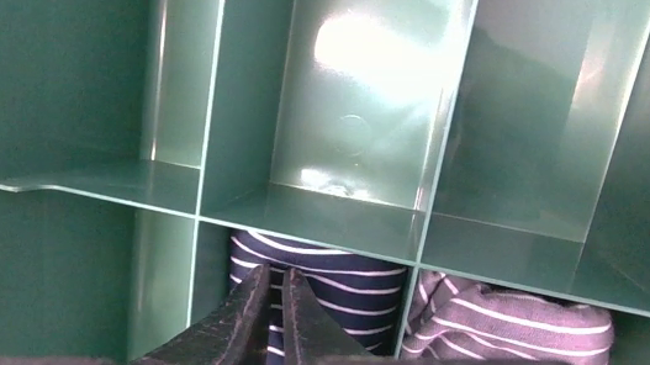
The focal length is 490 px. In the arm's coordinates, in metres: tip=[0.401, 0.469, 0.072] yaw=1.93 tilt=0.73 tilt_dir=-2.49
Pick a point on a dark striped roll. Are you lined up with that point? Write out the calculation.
Dark striped roll: pixel (355, 287)
Where the gripper would land if it went straight down: (276, 276)
Error right in the image ≈ 0.025 m
Error up in the image ≈ 0.001 m
Image right, in the arm's axes = (cos(yaw), sin(yaw)) = (cos(1.93), sin(1.93)) = (-0.352, 0.936)
Image up, in the arm's axes = (-sin(yaw), cos(yaw)) = (-0.936, -0.352)
Move = error right × image right + error up × image up = 0.025 × (-0.352, 0.936) + 0.001 × (-0.936, -0.352) = (-0.010, 0.023) m
Target = tip + move = (0.401, 0.469) + (-0.010, 0.023) = (0.391, 0.492) m
Length of the move = √((-0.010)² + 0.023²) = 0.025 m
Lined up (within 0.02 m)? 0.025 ≥ 0.02, so no
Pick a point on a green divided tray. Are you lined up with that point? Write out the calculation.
Green divided tray: pixel (142, 68)
Where the gripper would land if it went straight down: (276, 276)
Error right in the image ≈ -0.067 m
Error up in the image ≈ 0.069 m
Image right, in the arm's axes = (cos(yaw), sin(yaw)) = (cos(1.93), sin(1.93)) = (-0.352, 0.936)
Image up, in the arm's axes = (-sin(yaw), cos(yaw)) = (-0.936, -0.352)
Move = error right × image right + error up × image up = -0.067 × (-0.352, 0.936) + 0.069 × (-0.936, -0.352) = (-0.041, -0.087) m
Target = tip + move = (0.401, 0.469) + (-0.041, -0.087) = (0.360, 0.382) m
Length of the move = √((-0.041)² + (-0.087)²) = 0.096 m
Lined up (within 0.02 m)? 0.096 ≥ 0.02, so no
